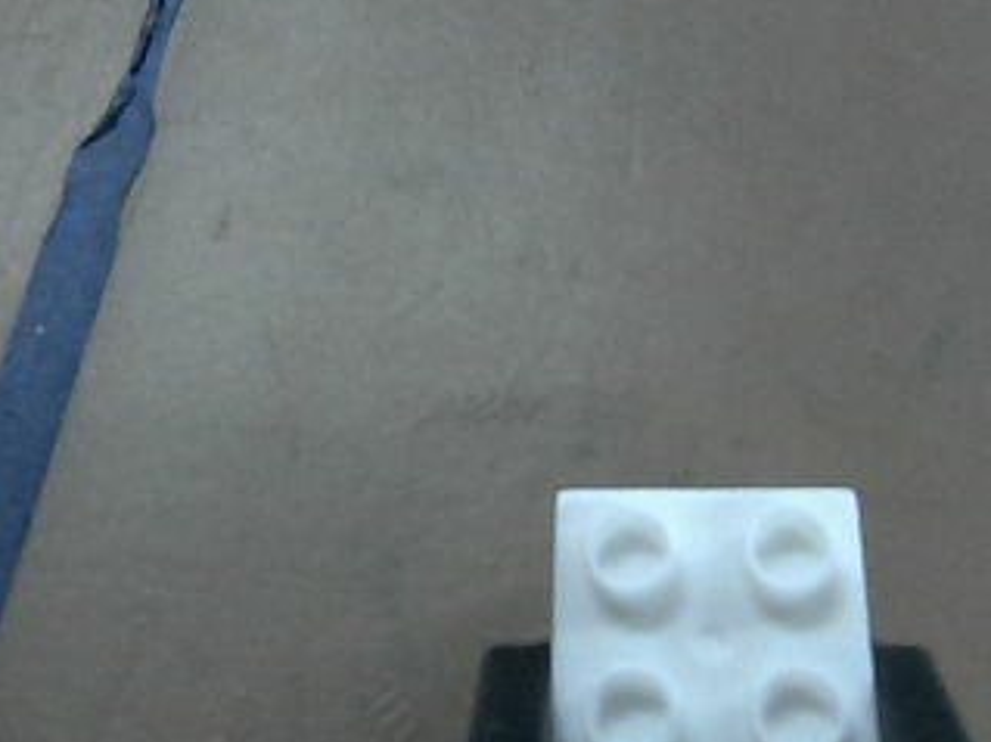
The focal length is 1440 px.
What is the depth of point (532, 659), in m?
0.155
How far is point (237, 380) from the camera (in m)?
0.186
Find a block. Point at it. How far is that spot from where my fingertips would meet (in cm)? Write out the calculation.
Where the fingertips would meet: pixel (705, 740), depth ~ 16.0 cm
Block: pixel (712, 684), depth ~ 14.3 cm
Forward = object depth - fingertip depth = 14.3 - 16.0 = -1.7 cm
Right of the fingertips ~ -0.1 cm
Down from the fingertips ~ -1.2 cm
Distance = sqrt(forward**2 + right**2 + down**2) = sqrt((-1.7)**2 + (-0.1)**2 + (-1.2)**2) = 2.1 cm
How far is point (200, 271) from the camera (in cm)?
19.3
